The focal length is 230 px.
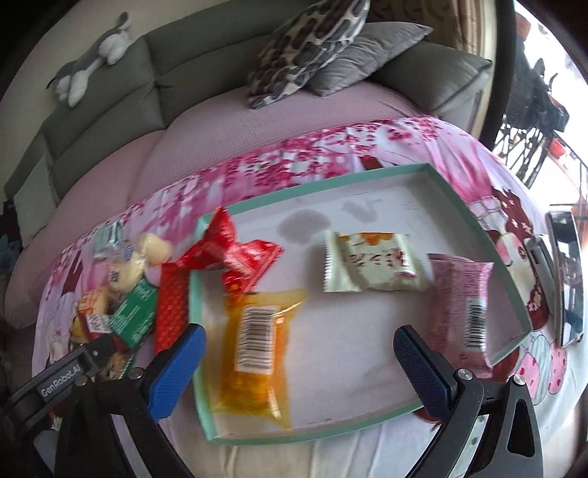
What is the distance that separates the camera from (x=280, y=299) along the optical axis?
17.3 centimetres

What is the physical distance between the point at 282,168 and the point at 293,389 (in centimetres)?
28.2

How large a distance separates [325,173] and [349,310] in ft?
0.625

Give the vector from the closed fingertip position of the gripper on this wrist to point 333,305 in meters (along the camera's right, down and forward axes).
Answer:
(0.031, 0.004, 0.067)

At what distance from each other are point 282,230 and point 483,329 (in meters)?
0.218

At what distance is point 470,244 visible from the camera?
0.194m

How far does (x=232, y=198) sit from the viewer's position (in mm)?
296

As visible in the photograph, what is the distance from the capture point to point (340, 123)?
37.5 centimetres

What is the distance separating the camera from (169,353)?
0.079m

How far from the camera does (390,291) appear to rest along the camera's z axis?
7.58 inches

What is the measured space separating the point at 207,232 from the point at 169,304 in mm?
85

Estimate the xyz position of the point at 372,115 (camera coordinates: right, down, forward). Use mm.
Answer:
(155, -302, 386)

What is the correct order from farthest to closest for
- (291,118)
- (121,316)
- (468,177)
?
(291,118) > (468,177) > (121,316)

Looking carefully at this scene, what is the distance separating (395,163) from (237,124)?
1.120 feet

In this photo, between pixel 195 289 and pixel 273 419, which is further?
pixel 195 289

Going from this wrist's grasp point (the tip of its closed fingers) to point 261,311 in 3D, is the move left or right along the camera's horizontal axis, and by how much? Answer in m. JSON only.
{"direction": "left", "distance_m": 0.027}

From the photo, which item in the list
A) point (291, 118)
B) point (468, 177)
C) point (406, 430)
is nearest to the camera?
point (406, 430)

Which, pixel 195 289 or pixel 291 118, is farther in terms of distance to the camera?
pixel 291 118

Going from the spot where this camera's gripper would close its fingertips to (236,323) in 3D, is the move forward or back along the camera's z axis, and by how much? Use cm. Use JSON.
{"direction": "forward", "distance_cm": 2.2}

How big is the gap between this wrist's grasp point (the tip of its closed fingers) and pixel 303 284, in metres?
0.083

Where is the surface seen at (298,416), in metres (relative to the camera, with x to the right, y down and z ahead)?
(0.001, 0.126, 0.150)

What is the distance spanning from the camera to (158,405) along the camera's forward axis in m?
0.057

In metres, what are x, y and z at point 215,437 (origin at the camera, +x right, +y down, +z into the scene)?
(-0.066, 0.143, 0.131)

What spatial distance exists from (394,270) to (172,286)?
21.9 cm

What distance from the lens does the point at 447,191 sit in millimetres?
219

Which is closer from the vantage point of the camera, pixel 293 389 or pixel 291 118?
pixel 293 389

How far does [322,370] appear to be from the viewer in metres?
0.168
